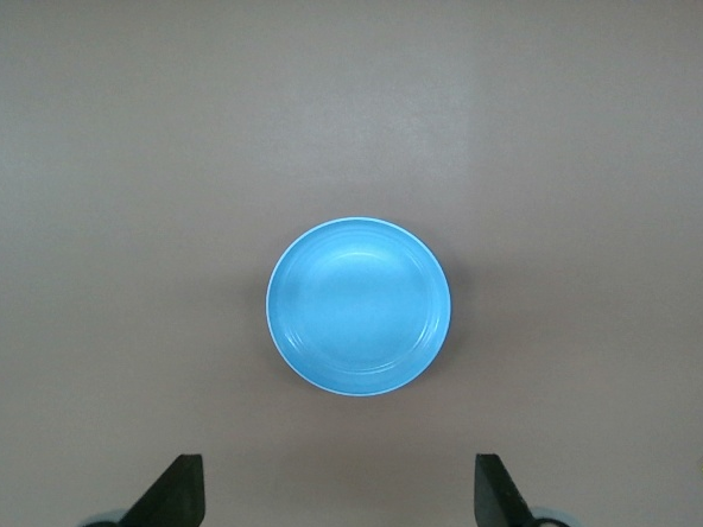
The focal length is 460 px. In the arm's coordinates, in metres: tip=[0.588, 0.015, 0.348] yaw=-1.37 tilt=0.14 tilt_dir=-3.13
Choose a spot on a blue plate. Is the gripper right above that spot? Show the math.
Blue plate: pixel (359, 297)
Where the gripper would land: (368, 273)
Offset right in the image ≈ -0.012 m
Offset up in the image ≈ -0.027 m
Image right, in the arm's axes = (cos(yaw), sin(yaw)) = (cos(-1.37), sin(-1.37)) = (0.199, -0.980)
Image up, in the arm's axes = (-sin(yaw), cos(yaw)) = (0.980, 0.199)
Move = offset right × image right + offset up × image up = -0.012 × (0.199, -0.980) + (-0.027) × (0.980, 0.199) = (-0.029, 0.006) m
Target = tip + move = (0.588, 0.015) + (-0.029, 0.006) = (0.559, 0.021) m
Distance to move = √((-0.029)² + 0.006²) = 0.030 m
Lined up (within 0.02 m)? 0.030 ≥ 0.02, so no
